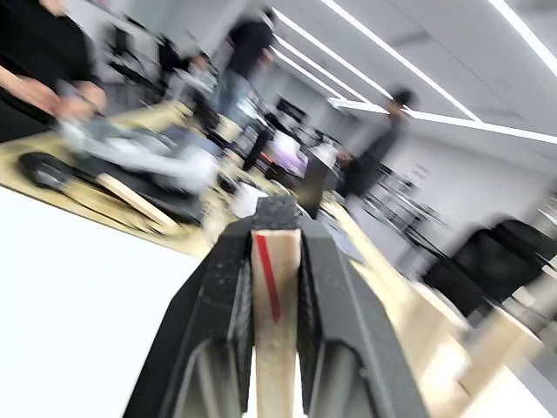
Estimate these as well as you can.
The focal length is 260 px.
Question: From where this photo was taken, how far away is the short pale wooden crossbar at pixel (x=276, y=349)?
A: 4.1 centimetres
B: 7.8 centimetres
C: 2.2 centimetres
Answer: B

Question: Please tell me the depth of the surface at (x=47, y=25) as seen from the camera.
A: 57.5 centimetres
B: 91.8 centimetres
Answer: B

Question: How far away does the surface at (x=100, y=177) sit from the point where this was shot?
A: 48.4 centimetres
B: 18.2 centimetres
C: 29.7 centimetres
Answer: A

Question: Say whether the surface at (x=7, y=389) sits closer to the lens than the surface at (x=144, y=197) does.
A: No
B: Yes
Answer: B

